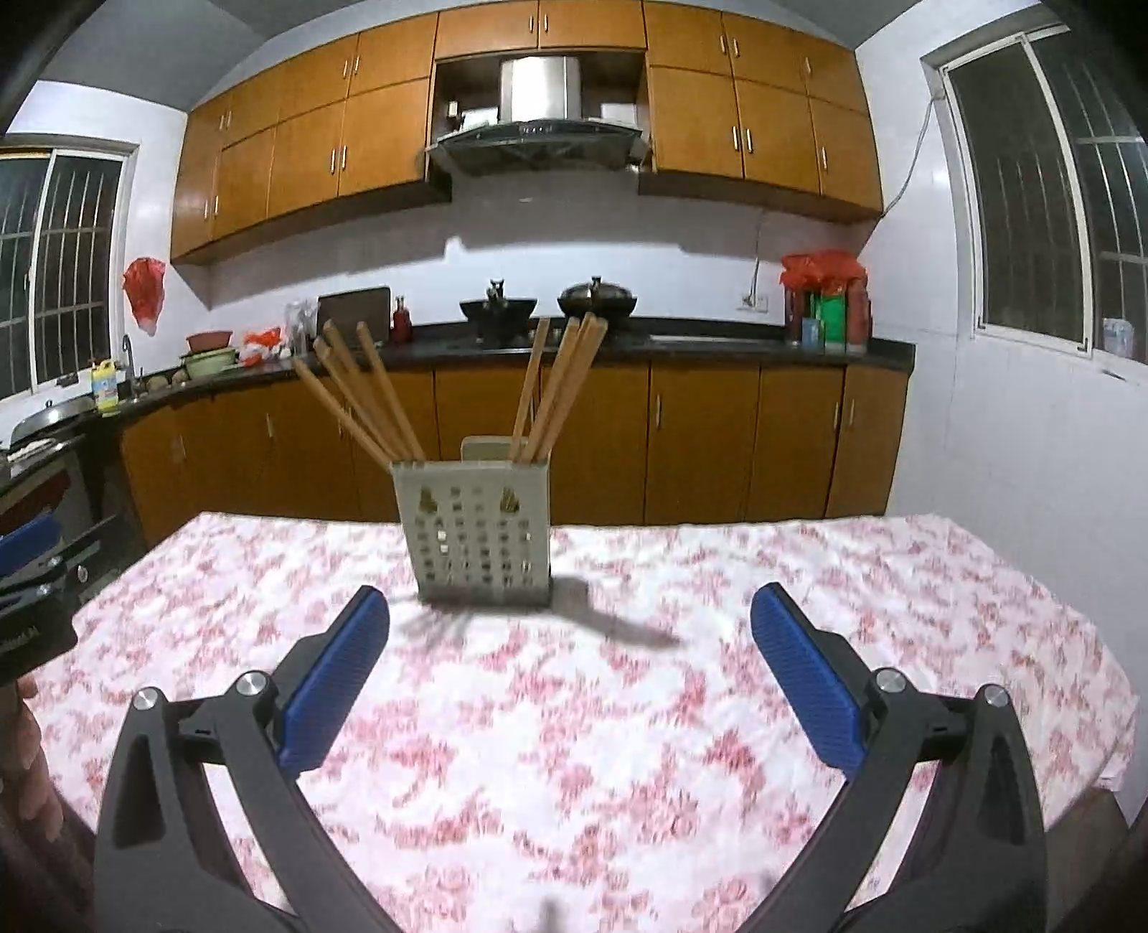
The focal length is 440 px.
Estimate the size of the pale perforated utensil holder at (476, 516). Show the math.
Real span ≈ 15.4 cm
Edge pixels: (470, 438), (472, 604)
Span in pixels = sqrt((472 - 470)^2 + (604 - 438)^2) = 166 px
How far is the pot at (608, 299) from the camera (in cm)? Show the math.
Real span ≈ 28.6 cm
Edge pixels: (562, 292), (635, 307)
Span in pixels = sqrt((635 - 562)^2 + (307 - 292)^2) = 75 px
Distance = focal length * real span / span in pixels = 440 * 28.6 / 75 = 167.8 cm
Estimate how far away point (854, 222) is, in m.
1.626
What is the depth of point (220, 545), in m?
0.455
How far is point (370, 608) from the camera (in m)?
0.100
